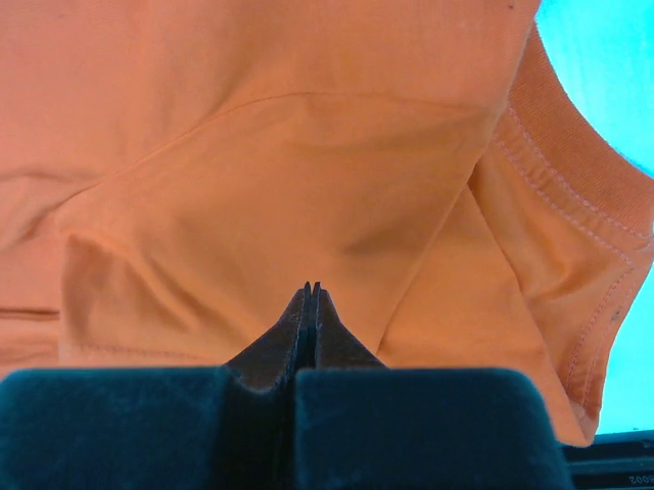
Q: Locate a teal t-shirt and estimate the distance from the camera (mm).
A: not in this picture
